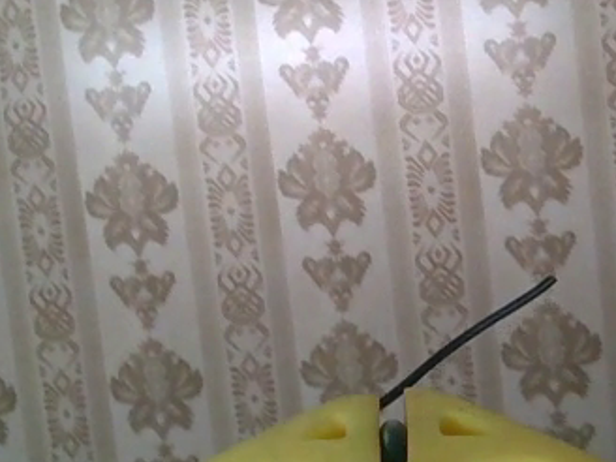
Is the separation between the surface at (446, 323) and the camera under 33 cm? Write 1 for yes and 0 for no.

0

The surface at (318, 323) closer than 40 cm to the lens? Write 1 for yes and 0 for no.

0

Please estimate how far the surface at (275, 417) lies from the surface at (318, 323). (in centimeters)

Close to 7.6 cm.

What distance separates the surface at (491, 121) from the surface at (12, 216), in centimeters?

~34.9 cm

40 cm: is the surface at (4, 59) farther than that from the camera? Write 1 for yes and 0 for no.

1

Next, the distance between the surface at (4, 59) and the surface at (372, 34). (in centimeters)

My estimate is 26.4 cm.

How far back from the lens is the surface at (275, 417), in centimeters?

I'd estimate 54.4 cm.

